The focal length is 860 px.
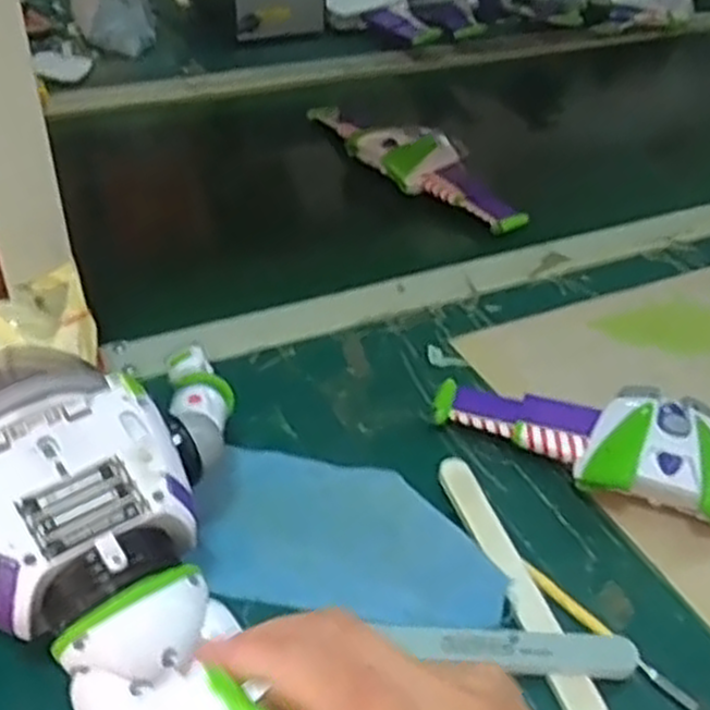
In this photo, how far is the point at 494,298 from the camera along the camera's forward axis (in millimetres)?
692

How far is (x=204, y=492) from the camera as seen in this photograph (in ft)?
1.682

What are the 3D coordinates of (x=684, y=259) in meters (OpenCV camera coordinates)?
(0.291, -0.084, 0.762)

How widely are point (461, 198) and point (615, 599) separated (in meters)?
0.423

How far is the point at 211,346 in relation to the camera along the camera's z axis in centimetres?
65.9

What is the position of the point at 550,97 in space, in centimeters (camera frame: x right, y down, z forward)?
(26.5, -34.9, 117.5)

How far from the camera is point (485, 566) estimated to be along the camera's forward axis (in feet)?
1.546

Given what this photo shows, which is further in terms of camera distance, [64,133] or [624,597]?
[64,133]

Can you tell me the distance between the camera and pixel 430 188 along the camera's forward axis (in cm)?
80.8

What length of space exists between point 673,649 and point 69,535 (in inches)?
12.39

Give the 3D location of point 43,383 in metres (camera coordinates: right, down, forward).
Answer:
(-0.152, 0.014, 0.422)

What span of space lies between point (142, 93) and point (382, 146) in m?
0.303

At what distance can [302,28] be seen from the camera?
108.2 centimetres

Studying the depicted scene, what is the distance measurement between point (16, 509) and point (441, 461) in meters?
0.251

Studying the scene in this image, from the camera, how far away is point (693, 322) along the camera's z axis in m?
0.707

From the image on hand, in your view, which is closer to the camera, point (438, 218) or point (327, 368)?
point (327, 368)

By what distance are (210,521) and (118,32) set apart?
75.9cm

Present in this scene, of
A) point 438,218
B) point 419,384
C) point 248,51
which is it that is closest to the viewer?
point 419,384

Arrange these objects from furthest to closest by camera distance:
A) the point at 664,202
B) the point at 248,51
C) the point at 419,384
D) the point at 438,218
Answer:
the point at 664,202 → the point at 248,51 → the point at 438,218 → the point at 419,384

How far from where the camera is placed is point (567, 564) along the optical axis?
0.495 meters

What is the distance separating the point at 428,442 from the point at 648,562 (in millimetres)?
151

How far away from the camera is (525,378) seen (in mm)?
623

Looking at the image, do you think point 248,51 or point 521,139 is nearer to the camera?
point 248,51
